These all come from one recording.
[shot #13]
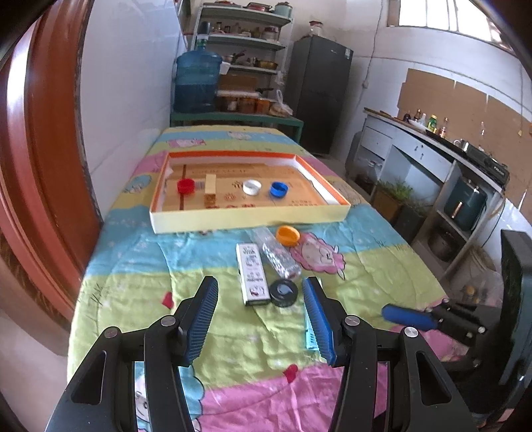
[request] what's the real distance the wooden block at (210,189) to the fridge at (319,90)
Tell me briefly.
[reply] The distance is about 220.9 cm.
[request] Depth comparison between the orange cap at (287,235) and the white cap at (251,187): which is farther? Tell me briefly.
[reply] The white cap is farther.
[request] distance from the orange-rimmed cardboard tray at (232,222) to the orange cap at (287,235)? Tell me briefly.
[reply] I'd say 7.5 cm.
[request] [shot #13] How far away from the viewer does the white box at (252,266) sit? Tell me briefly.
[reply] 21.8 cm from the camera.
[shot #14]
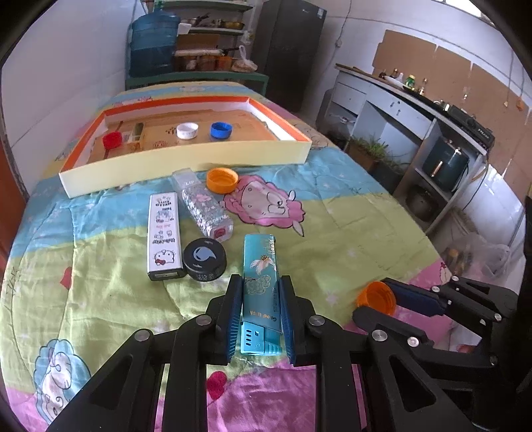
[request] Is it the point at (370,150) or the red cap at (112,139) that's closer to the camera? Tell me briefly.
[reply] The red cap at (112,139) is closest.
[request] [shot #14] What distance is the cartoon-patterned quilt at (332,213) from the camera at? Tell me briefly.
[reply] I'd say 20.5 cm.
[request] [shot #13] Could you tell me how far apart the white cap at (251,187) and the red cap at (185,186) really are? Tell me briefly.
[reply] They're about 11.3 cm apart.
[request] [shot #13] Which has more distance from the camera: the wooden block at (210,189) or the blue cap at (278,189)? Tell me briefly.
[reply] The blue cap is farther.
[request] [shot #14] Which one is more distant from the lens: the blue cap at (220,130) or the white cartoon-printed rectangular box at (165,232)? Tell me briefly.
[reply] The blue cap sits farther back.
